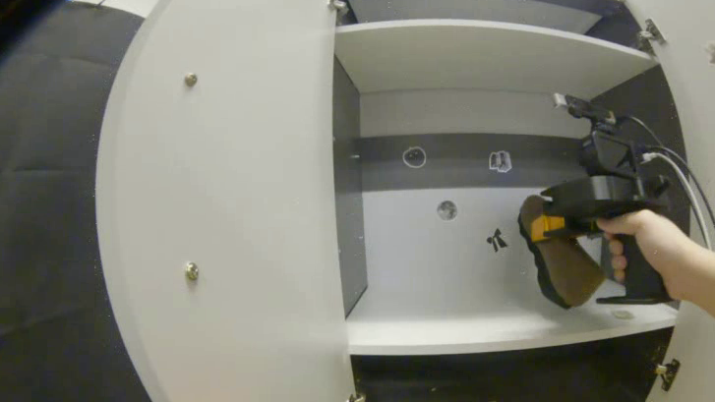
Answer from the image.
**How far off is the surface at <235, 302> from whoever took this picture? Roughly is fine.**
~15 centimeters

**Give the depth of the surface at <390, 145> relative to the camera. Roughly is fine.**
~54 centimeters

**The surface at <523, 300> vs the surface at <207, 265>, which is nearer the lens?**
the surface at <207, 265>

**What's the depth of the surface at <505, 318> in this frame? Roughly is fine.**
~34 centimeters

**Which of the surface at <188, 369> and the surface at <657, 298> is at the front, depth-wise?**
the surface at <188, 369>

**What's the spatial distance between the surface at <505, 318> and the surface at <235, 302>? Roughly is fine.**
~33 centimeters

